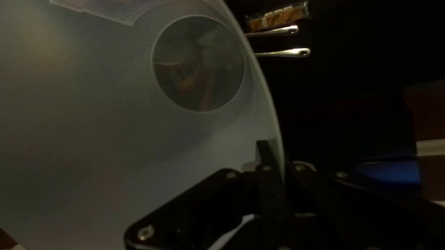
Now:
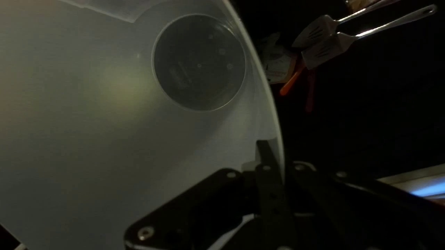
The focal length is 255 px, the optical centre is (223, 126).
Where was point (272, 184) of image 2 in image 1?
on the gripper
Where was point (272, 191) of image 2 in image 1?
on the gripper
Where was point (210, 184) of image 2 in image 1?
on the gripper
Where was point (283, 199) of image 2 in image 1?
on the gripper
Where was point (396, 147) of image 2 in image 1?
hidden
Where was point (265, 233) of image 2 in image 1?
on the gripper
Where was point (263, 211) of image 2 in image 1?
on the gripper
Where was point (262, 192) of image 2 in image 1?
on the gripper
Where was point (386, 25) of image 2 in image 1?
[275, 52]
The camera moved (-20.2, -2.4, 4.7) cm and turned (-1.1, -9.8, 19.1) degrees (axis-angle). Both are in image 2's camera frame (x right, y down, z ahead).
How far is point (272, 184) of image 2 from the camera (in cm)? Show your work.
Match in image 1: it moves with the camera, so can't triangulate
Depth by eye ≈ 10.9 cm
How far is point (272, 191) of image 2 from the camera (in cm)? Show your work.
Match in image 1: it moves with the camera, so can't triangulate
Depth by eye ≈ 10.1 cm
